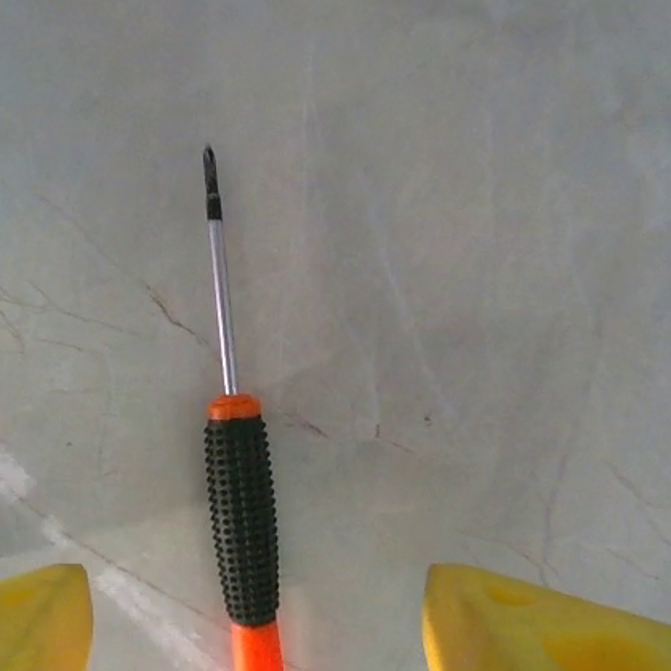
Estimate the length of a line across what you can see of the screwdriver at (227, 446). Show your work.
Actual size ~ 1.2 cm
Edge pixels: (206, 448), (266, 443)
Size in pixels = sqrt((266 - 206)**2 + (448 - 443)**2) = 60 px
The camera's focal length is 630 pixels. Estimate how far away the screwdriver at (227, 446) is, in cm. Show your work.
Depth = focal length * actual size / size in pixels = 630 * 1.2 / 60 = 12.6 cm
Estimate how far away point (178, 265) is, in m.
0.132
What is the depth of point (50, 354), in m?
0.135
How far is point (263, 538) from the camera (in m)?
0.126
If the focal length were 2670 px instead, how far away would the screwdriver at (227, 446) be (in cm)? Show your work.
Depth = focal length * actual size / size in pixels = 2670 * 1.2 / 60 = 53.4 cm
